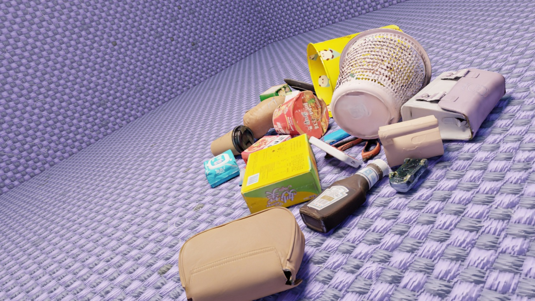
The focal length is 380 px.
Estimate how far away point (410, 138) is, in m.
0.693
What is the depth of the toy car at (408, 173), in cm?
69.7
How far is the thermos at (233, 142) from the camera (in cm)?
119.3
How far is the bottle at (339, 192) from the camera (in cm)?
71.4
